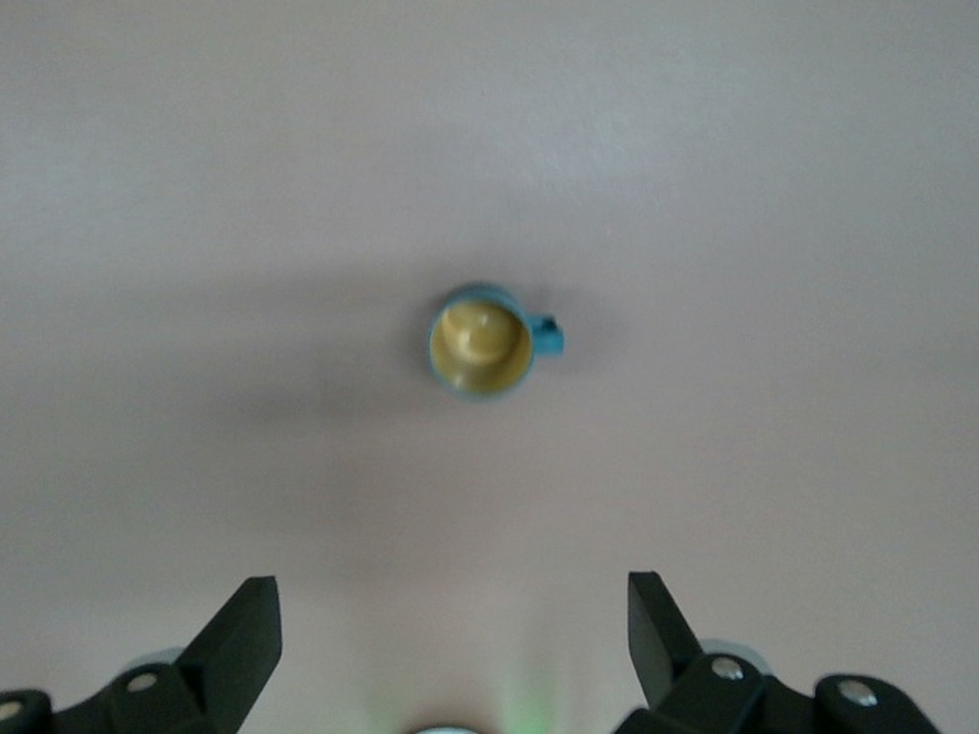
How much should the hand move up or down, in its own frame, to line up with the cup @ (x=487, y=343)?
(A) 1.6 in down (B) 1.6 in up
B
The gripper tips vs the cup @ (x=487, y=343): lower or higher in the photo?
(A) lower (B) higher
A
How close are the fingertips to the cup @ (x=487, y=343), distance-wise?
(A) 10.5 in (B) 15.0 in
B
